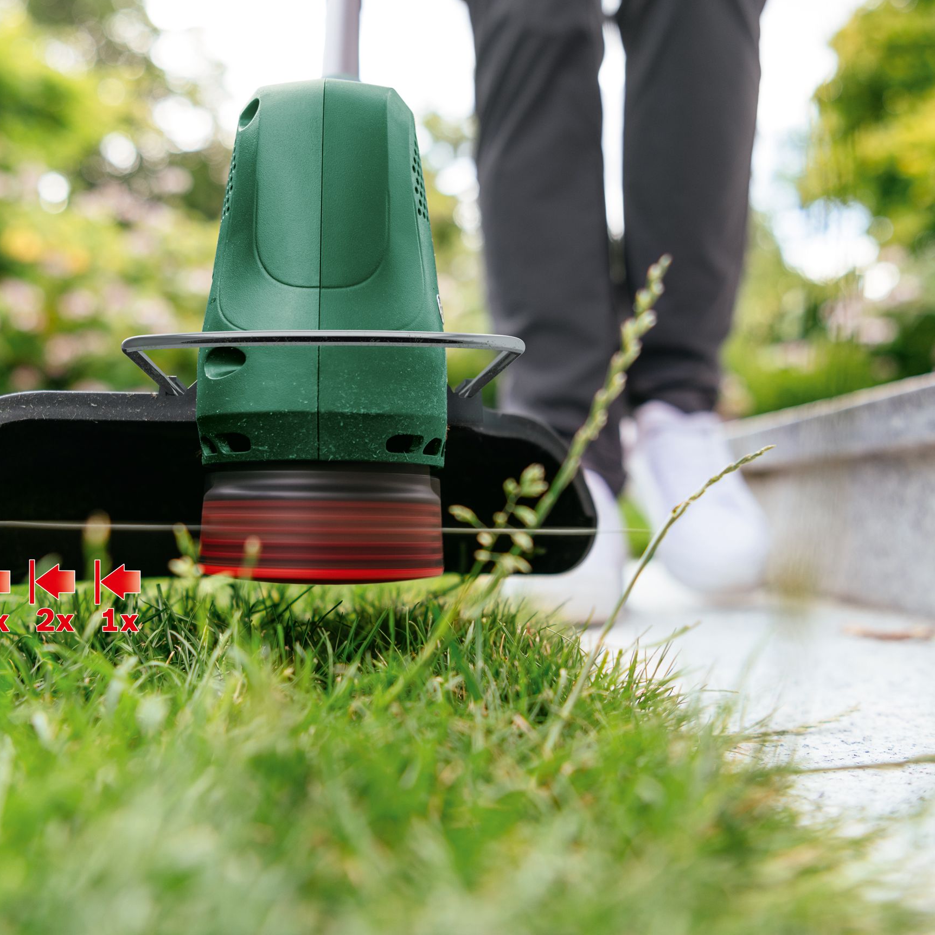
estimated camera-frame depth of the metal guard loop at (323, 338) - 20.8 in
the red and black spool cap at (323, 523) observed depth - 20.9 in
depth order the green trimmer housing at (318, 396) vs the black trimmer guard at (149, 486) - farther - the black trimmer guard
